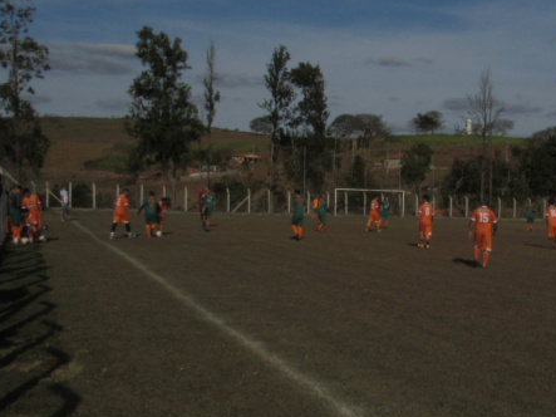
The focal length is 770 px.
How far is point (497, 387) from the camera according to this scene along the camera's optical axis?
20.1 ft

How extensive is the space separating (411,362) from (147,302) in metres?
5.31

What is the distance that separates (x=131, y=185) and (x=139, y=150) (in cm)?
624

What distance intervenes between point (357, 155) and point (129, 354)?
219 ft

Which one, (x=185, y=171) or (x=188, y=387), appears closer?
(x=188, y=387)

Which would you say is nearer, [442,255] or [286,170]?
[442,255]

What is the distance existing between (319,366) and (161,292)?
229 inches

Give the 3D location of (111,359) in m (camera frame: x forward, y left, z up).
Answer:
(7.68, 1.56, -1.46)

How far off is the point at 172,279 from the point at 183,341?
226 inches

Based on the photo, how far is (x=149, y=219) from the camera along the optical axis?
25614 mm

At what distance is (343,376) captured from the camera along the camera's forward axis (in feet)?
21.8

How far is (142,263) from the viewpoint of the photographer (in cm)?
1734

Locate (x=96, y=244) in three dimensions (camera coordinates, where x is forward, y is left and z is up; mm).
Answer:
(23292, 5105, -1059)

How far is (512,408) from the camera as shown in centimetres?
550

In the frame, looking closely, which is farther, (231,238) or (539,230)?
(539,230)

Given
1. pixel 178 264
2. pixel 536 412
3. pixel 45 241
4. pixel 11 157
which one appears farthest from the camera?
pixel 11 157

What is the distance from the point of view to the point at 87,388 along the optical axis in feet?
21.7

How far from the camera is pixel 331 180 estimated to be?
231 ft

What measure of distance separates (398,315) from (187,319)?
2655 mm

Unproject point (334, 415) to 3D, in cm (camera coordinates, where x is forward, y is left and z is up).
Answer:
(553, -41, -150)

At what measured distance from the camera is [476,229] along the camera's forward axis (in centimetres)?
1674

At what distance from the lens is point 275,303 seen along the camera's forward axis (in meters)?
11.0

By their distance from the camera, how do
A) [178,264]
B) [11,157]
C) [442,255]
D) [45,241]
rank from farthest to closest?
1. [11,157]
2. [45,241]
3. [442,255]
4. [178,264]
